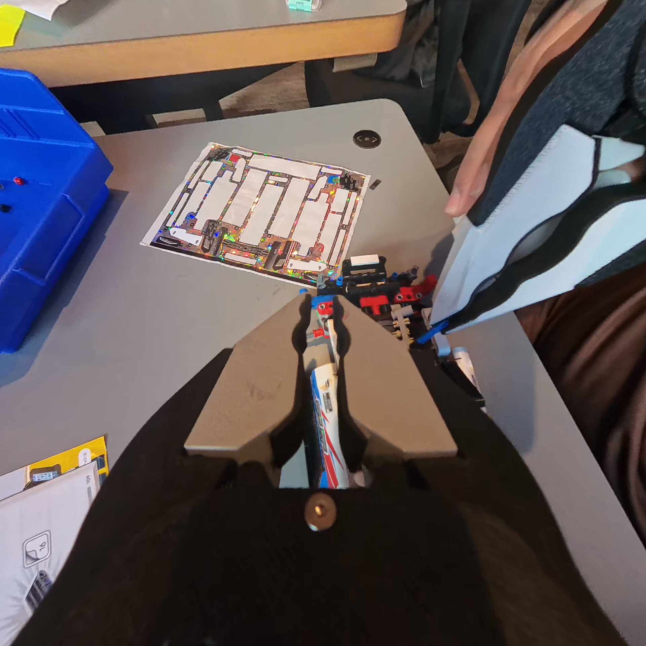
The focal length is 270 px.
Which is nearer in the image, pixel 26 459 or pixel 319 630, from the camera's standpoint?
pixel 319 630

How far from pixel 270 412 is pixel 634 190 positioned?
160mm

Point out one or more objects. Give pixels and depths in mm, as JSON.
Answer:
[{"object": "grey table", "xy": [181, 335], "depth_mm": 237}]

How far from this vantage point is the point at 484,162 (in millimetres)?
123

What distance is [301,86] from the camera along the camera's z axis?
4.926ft

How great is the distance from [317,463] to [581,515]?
0.618 ft

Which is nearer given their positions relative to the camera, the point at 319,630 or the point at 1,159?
the point at 319,630

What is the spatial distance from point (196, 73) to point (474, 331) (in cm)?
41.7

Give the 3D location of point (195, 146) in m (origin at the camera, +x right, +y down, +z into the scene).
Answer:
(-0.156, -0.215, 0.330)

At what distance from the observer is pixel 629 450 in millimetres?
207

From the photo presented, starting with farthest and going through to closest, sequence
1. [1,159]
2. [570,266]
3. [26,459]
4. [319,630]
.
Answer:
[1,159]
[26,459]
[570,266]
[319,630]

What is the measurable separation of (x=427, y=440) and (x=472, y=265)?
9.7 centimetres

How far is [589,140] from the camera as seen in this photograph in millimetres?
95

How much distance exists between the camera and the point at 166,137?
0.335 meters

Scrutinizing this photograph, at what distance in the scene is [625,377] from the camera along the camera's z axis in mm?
224

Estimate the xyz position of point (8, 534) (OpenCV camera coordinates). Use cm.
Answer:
(-21.0, 14.1, 18.1)

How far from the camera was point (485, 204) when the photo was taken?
0.370 ft

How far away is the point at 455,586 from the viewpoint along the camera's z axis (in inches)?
1.63
